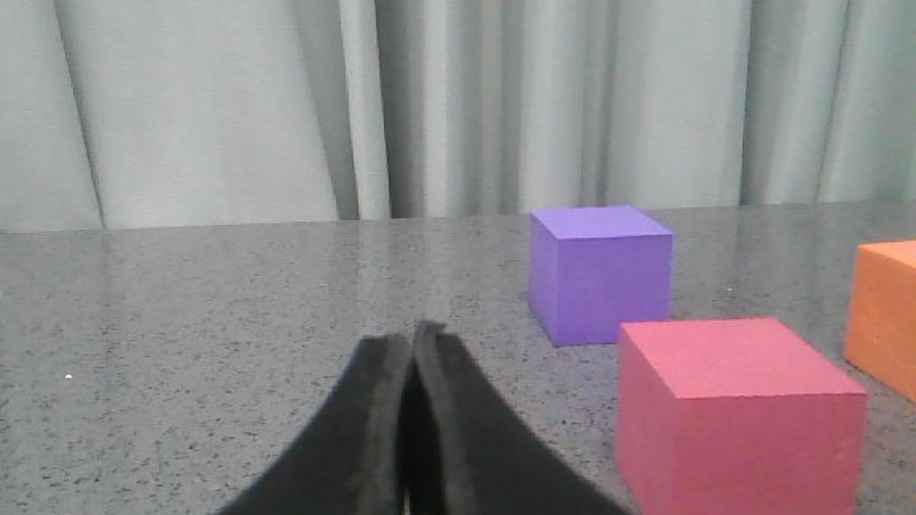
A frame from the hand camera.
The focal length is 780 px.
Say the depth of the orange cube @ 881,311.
Close to 0.365m.

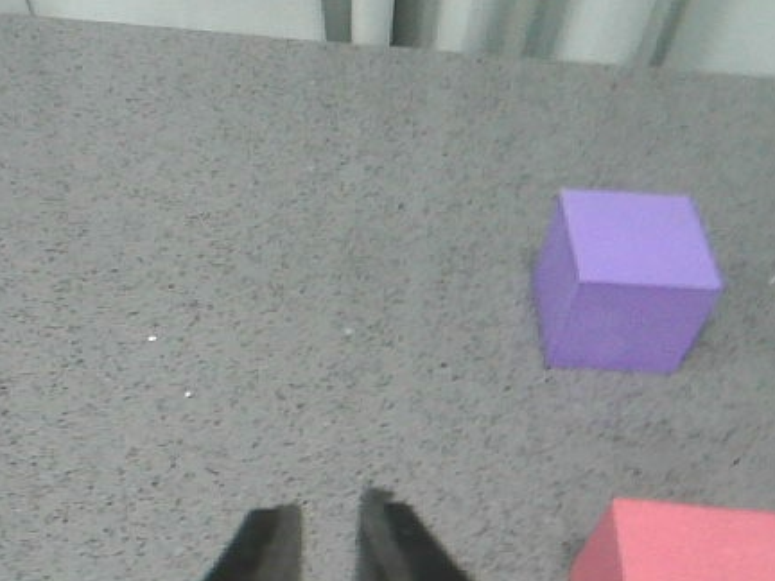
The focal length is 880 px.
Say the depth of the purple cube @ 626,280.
Close to 0.375m.

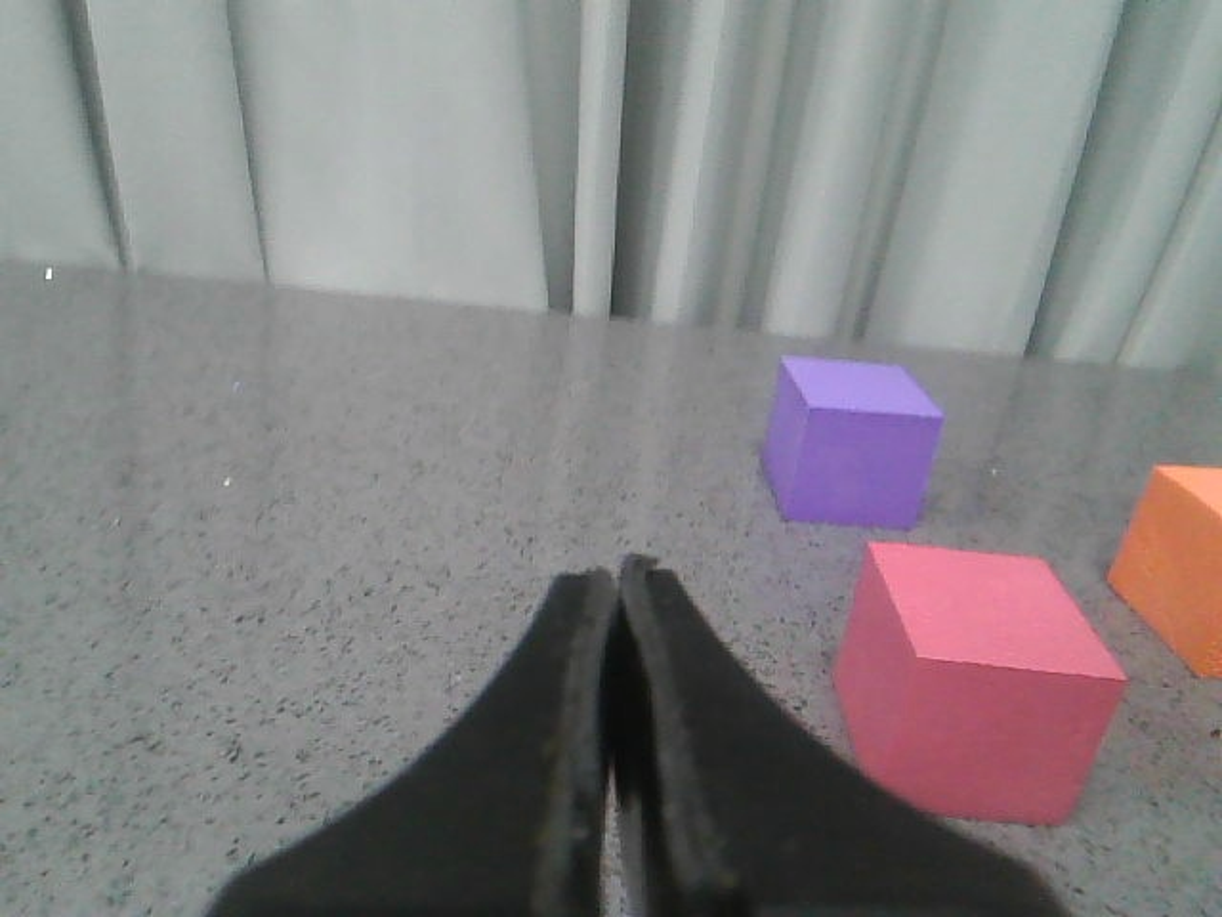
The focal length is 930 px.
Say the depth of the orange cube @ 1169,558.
Close to 0.379m.

